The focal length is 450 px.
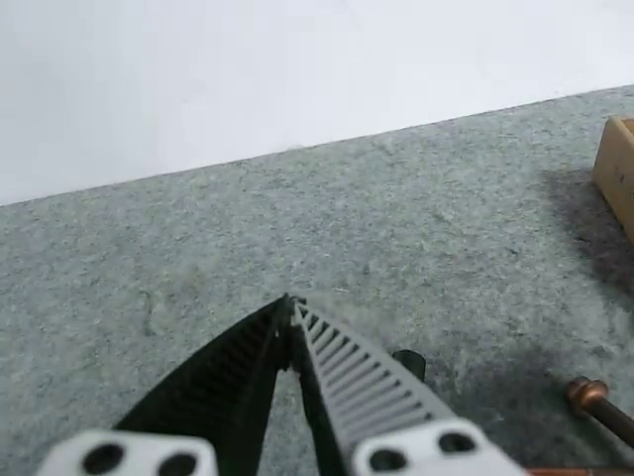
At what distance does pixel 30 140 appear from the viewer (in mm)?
416

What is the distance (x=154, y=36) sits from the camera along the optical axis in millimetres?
383

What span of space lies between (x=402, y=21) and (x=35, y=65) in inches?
12.73

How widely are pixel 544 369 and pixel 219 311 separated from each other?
0.616ft

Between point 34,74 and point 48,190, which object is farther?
point 48,190

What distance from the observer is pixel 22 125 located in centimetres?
40.7

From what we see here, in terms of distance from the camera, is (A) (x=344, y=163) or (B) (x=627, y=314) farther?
(A) (x=344, y=163)

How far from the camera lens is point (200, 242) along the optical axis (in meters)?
0.350

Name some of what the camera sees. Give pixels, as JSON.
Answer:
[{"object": "sleeve", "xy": [408, 364]}]

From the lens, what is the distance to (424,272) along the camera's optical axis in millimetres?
289

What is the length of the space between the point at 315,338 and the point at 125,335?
0.210 m

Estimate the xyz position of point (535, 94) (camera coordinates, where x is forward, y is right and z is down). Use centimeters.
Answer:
(46.8, 22.8, -15.0)

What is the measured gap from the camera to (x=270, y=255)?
32.6 centimetres

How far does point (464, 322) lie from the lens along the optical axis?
253mm

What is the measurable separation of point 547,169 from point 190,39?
320mm

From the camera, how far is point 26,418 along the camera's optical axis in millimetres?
241

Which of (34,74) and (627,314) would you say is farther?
(34,74)

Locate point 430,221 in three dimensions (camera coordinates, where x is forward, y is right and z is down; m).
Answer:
(0.331, 0.084, -0.013)
